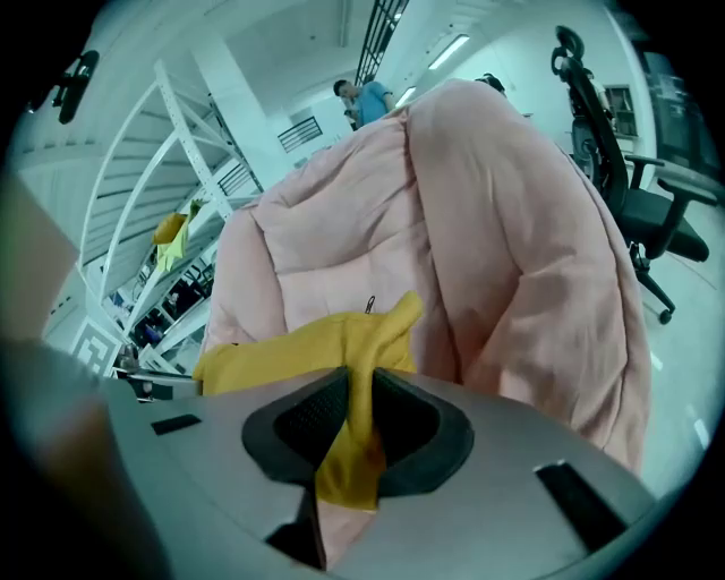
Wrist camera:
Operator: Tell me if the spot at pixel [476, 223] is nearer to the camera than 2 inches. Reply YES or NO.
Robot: NO
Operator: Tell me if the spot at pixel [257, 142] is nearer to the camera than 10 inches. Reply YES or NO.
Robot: NO
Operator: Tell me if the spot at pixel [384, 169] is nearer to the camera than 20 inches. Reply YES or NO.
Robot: YES
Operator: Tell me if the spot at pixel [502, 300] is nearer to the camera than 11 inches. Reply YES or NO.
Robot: YES
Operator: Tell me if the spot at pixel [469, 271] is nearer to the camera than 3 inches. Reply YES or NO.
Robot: NO
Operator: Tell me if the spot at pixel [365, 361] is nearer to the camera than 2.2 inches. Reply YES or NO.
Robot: NO
